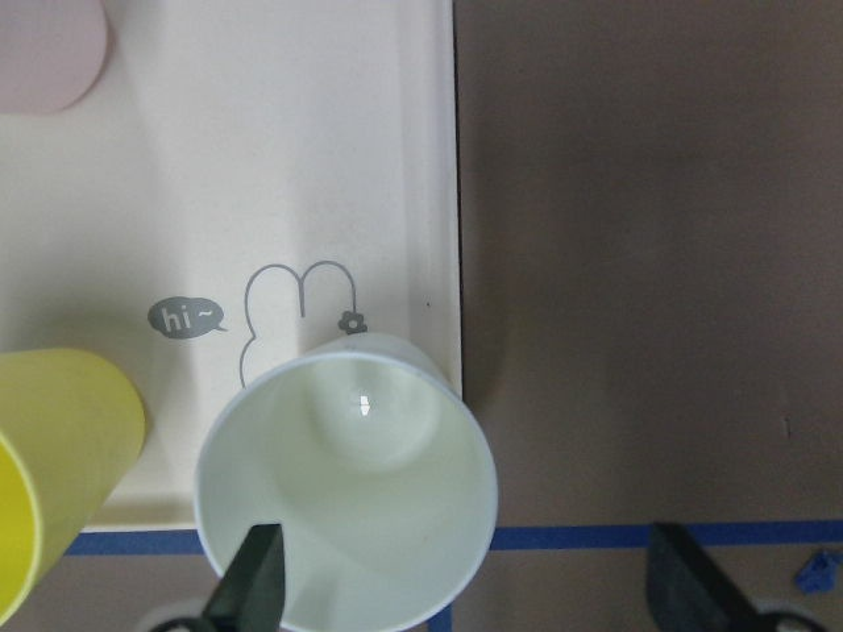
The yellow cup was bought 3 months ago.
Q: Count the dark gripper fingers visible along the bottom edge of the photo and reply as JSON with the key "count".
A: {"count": 2}
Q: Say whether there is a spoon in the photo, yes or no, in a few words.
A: No, there is no spoon.
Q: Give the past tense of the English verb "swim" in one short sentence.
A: The past tense of "swim" is "swam".
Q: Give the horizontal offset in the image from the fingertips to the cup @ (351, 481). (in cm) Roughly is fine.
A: 4 cm to the left
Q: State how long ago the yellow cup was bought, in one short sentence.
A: The yellow cup was bought 3 months ago.
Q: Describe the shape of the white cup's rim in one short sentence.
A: The white cup's rim is round.
